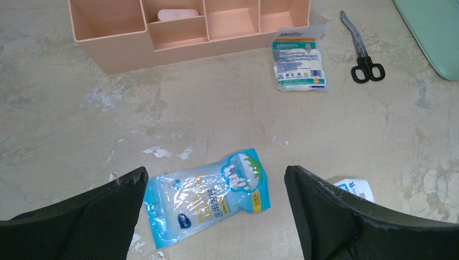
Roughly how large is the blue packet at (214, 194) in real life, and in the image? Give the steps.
Physical size ≈ 17.3 cm
Endpoints: (147, 215), (266, 179)
Apparent size = √((266 − 147)² + (215 − 179)²) = 124 px
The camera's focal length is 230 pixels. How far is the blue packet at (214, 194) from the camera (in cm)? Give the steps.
Depth = focal length × physical size / apparent size = 230 × 17.3 / 124 = 32.1 cm
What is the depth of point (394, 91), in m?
0.410
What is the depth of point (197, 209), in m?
0.317
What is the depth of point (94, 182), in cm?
32.1
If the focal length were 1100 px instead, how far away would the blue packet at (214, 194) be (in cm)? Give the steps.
Depth = focal length × physical size / apparent size = 1100 × 17.3 / 124 = 153.5 cm
